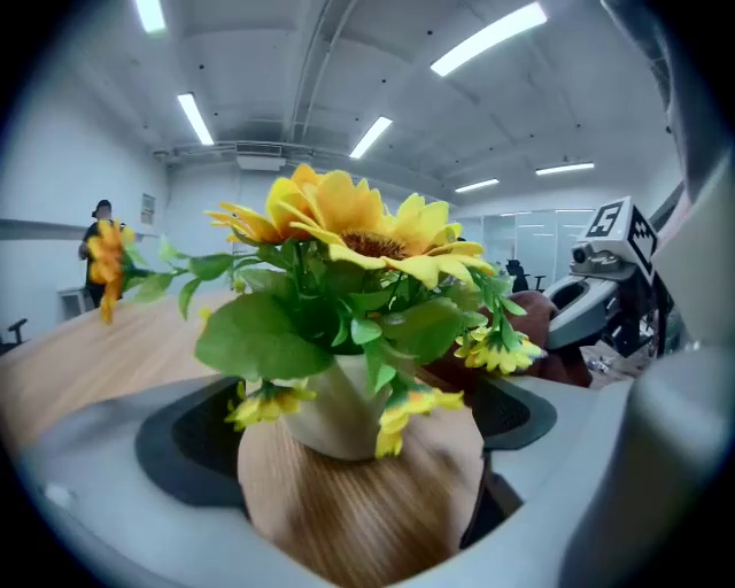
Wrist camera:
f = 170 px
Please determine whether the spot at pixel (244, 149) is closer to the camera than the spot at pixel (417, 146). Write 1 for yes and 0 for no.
1
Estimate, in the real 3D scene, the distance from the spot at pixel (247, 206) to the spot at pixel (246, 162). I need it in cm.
96cm
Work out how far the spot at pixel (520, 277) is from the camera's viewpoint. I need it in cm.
293cm
